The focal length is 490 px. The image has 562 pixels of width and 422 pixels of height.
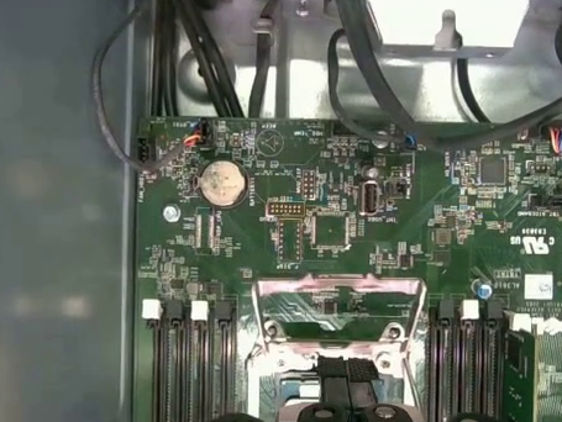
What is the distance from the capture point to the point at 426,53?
14.8 cm

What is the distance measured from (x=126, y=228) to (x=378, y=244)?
115 millimetres

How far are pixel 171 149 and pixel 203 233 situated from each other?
4.2 centimetres

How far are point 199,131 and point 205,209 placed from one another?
0.125 ft

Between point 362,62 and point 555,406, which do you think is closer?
point 362,62

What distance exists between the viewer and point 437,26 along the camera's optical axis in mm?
140

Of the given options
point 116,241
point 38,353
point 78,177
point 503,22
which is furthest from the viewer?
point 116,241

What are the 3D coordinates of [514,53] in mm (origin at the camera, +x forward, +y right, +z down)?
(231, 116, -78)

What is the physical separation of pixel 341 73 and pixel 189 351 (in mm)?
150

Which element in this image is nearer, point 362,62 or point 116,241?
point 362,62

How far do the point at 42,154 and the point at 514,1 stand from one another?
0.15 metres

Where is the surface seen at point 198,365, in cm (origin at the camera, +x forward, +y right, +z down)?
(22.9, -3.7, 7.1)

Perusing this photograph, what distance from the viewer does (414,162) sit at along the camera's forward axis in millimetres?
223

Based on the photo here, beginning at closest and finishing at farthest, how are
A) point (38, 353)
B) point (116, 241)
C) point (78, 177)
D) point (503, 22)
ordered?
point (503, 22) → point (38, 353) → point (78, 177) → point (116, 241)

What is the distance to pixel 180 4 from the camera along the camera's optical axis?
0.23 m

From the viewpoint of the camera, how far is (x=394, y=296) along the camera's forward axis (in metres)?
0.23

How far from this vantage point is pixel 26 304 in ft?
0.50

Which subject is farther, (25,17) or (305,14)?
(305,14)

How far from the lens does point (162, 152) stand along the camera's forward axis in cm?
23.1

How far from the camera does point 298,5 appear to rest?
23.5 cm

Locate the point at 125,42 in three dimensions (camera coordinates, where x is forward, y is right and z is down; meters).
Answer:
(0.215, -0.068, -0.074)

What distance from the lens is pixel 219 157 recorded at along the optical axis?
229mm

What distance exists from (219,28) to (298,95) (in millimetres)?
53
